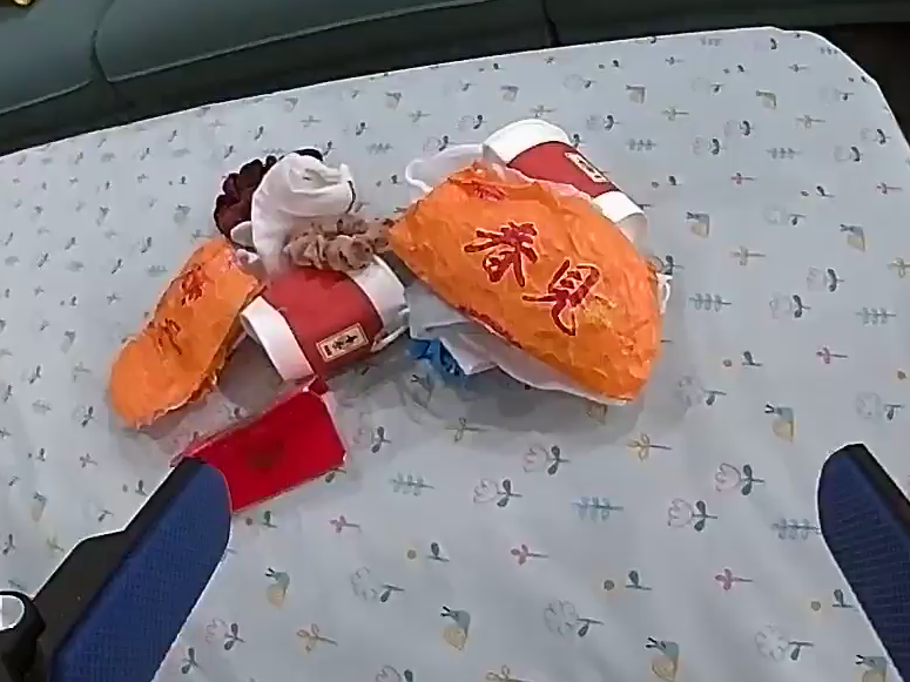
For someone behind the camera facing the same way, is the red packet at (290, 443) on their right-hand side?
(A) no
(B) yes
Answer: (A)
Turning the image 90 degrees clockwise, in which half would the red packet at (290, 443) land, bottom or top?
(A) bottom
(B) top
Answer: (B)
